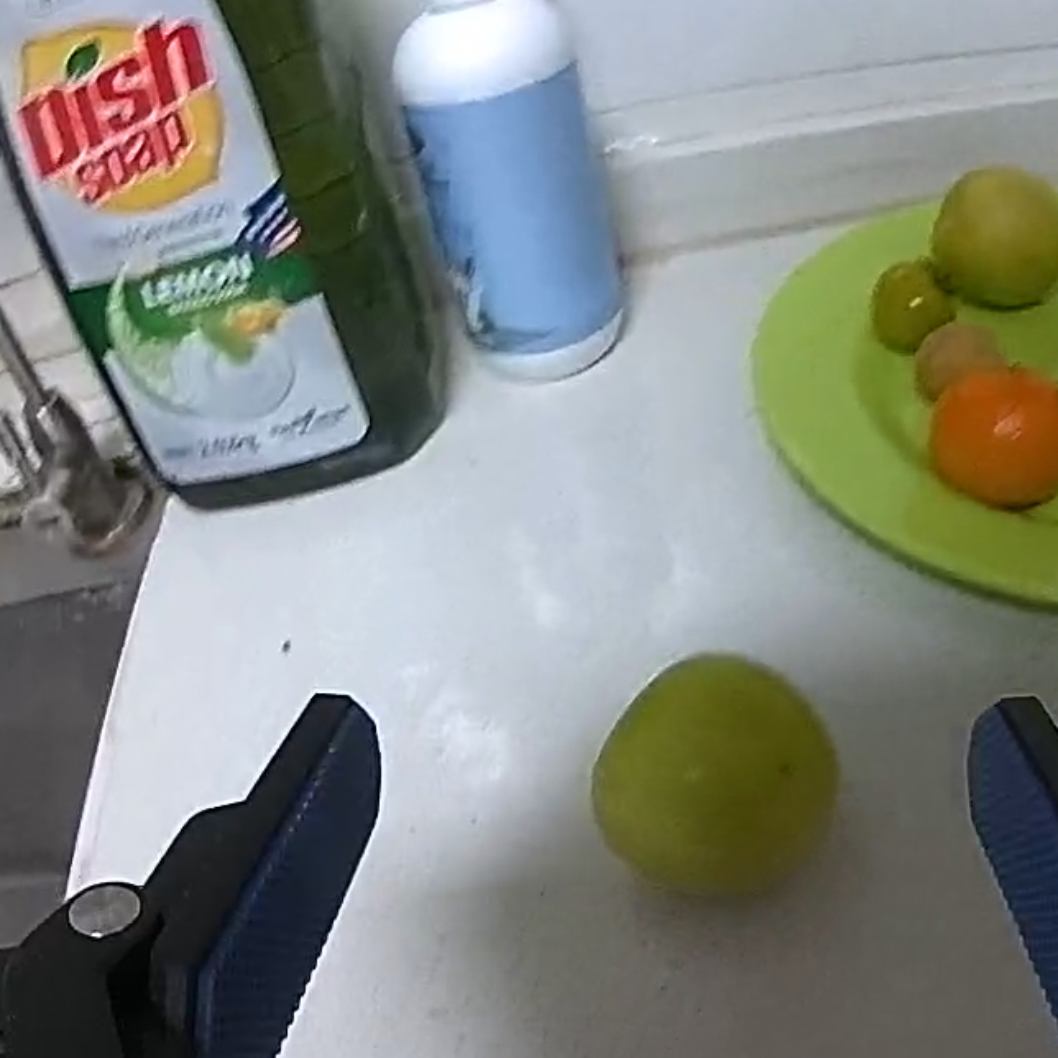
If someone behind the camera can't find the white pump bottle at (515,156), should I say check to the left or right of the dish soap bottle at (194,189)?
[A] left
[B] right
[B]
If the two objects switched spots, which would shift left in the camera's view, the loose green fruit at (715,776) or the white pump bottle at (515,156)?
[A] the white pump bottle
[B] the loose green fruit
[B]
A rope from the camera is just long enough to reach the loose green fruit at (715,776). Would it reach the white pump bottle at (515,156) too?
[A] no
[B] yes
[A]
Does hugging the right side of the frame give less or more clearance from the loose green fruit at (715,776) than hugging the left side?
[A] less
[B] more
[A]
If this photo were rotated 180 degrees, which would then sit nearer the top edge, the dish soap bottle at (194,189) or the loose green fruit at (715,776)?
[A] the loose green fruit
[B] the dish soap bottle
[A]
